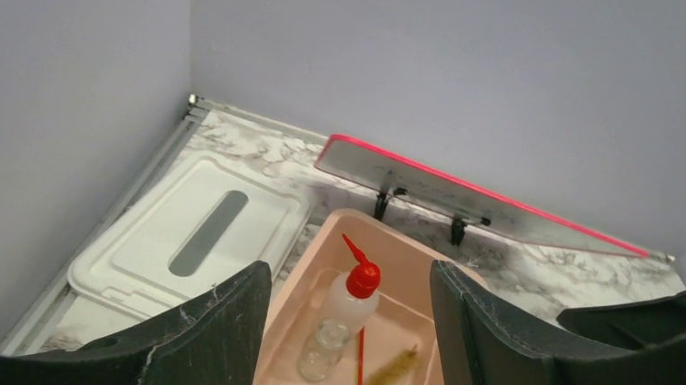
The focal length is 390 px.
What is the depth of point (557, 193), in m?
0.862
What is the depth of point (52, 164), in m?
0.418
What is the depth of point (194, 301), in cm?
10.1
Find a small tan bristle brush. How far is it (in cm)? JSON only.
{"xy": [398, 367], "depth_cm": 51.3}
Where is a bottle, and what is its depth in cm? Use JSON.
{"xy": [321, 355], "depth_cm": 42.6}
